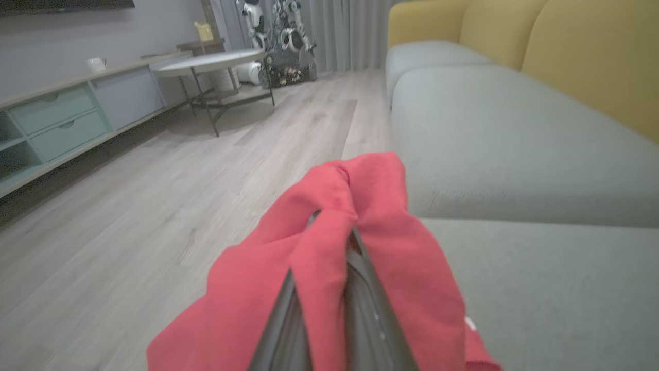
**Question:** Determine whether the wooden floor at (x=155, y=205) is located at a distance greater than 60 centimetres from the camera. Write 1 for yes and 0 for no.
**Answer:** 1

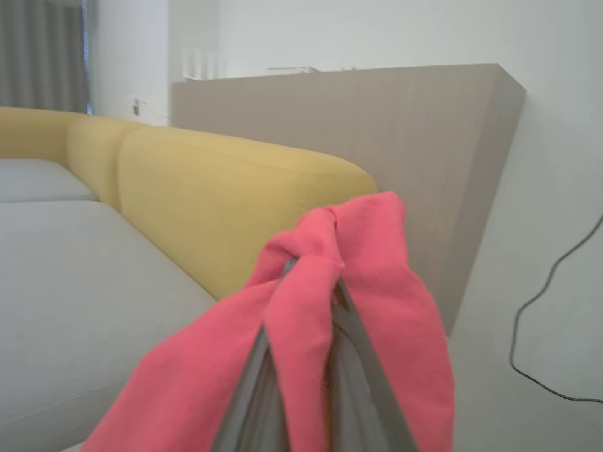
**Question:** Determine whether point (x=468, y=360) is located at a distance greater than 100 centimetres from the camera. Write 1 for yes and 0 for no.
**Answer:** 0

